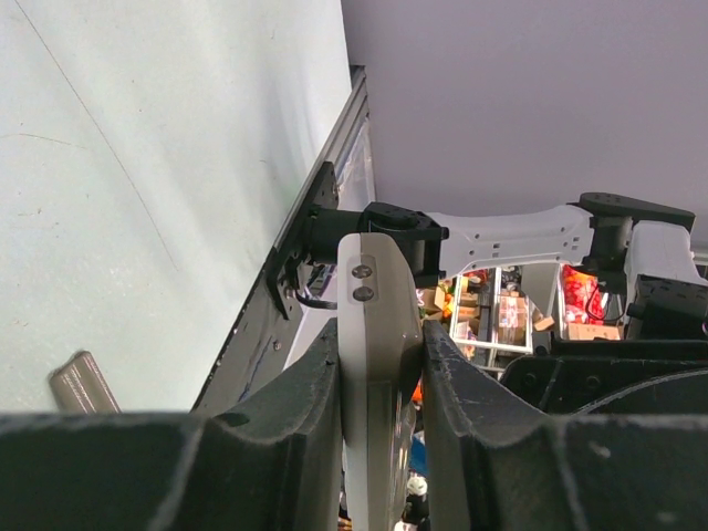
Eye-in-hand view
nearest pick (the point at (375, 351), the point at (318, 181)):
The point at (375, 351).
the point at (669, 77) vs the point at (508, 318) farther:
The point at (508, 318).
distance from camera to the point at (555, 413):
21.7 cm.
